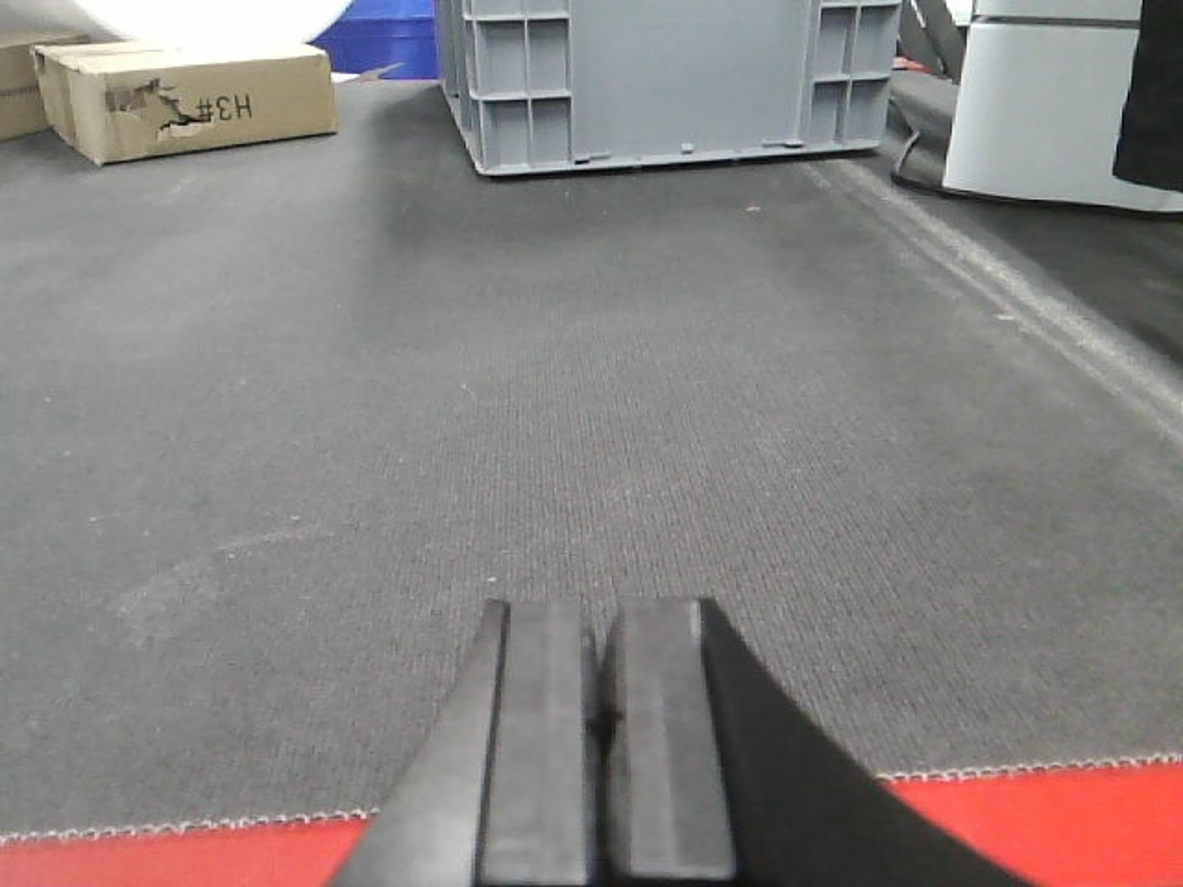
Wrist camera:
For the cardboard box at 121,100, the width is 98 millimeters.
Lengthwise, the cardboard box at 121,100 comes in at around 304 millimeters.
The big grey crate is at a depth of 781 millimeters.
